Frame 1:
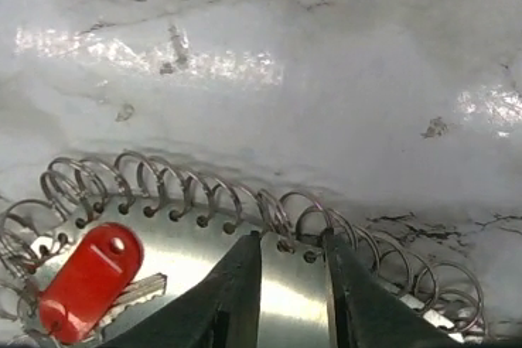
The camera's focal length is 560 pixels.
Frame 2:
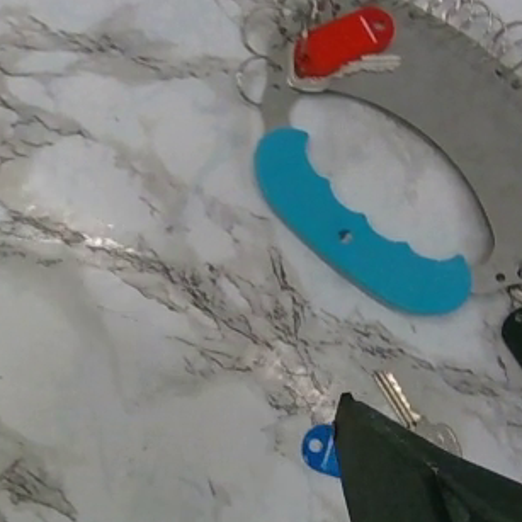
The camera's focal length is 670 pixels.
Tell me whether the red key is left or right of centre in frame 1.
left

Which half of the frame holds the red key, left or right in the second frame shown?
right

